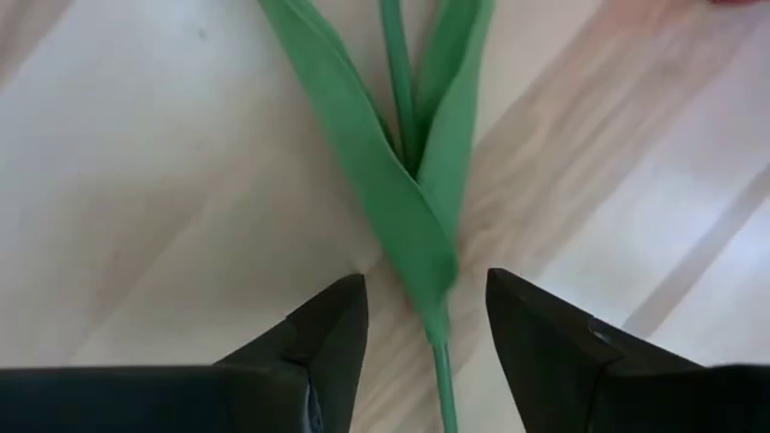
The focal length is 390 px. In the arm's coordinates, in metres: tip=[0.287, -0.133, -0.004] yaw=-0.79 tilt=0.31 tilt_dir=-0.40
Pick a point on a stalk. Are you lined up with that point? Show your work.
Stalk: pixel (439, 360)
Spot straight below the gripper: (422, 285)
Gap right in the picture ≈ 0.007 m
Gap up in the picture ≈ -0.027 m
Picture right, in the arm's axes = (cos(yaw), sin(yaw)) = (cos(-0.79), sin(-0.79)) = (0.704, -0.710)
Picture up, in the arm's axes = (-sin(yaw), cos(yaw)) = (0.710, 0.704)
Move = gap right × picture right + gap up × picture up = 0.007 × (0.704, -0.710) + (-0.027) × (0.710, 0.704) = (-0.014, -0.024) m
New position = tip + move = (0.287, -0.133) + (-0.014, -0.024) = (0.273, -0.157) m
Length of the move = √((-0.014)² + (-0.024)²) = 0.028 m
Lined up (within 0.02 m)? 0.028 ≥ 0.02, so no
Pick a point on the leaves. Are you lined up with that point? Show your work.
Leaves: pixel (409, 206)
Spot straight below the gripper: (422, 285)
Gap right in the picture ≈ -0.005 m
Gap up in the picture ≈ 0.023 m
Picture right, in the arm's axes = (cos(yaw), sin(yaw)) = (cos(-0.79), sin(-0.79)) = (0.704, -0.710)
Picture up, in the arm's axes = (-sin(yaw), cos(yaw)) = (0.710, 0.704)
Move = gap right × picture right + gap up × picture up = -0.005 × (0.704, -0.710) + 0.023 × (0.710, 0.704) = (0.013, 0.020) m
New position = tip + move = (0.287, -0.133) + (0.013, 0.020) = (0.300, -0.113) m
Length of the move = √(0.013² + 0.020²) = 0.024 m
Lined up (within 0.02 m)? 0.024 ≥ 0.02, so no
